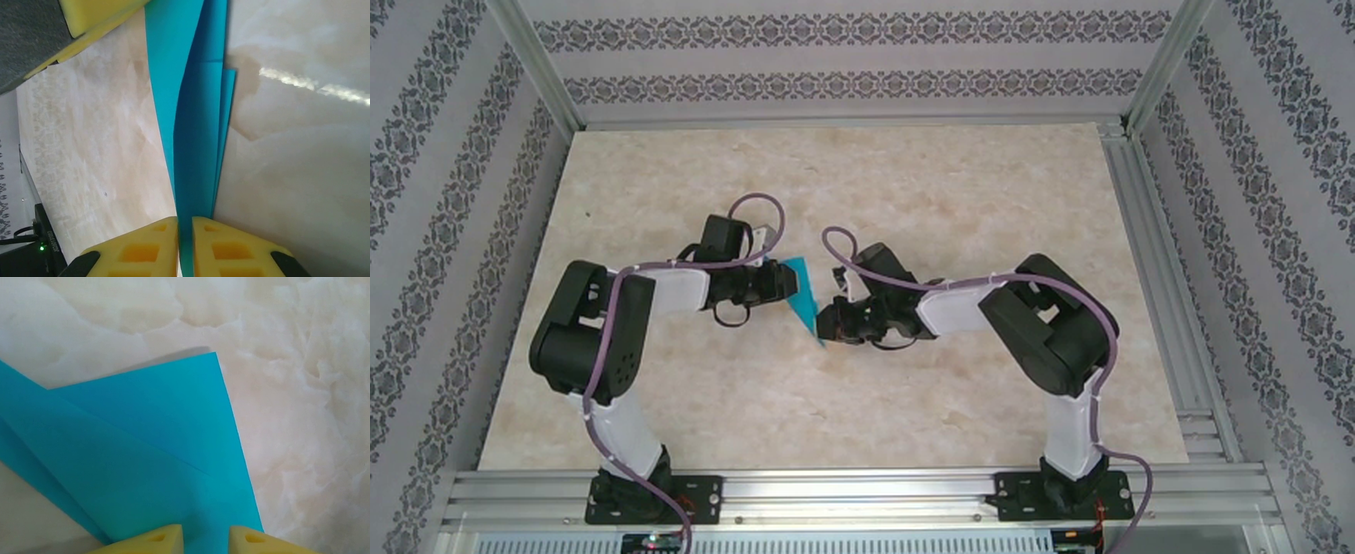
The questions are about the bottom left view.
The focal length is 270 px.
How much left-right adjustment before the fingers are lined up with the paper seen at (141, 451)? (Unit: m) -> Left 0.021 metres
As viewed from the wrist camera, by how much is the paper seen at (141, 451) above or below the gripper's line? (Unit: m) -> Up 0.031 metres
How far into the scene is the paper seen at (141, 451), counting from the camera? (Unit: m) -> 0.085 metres
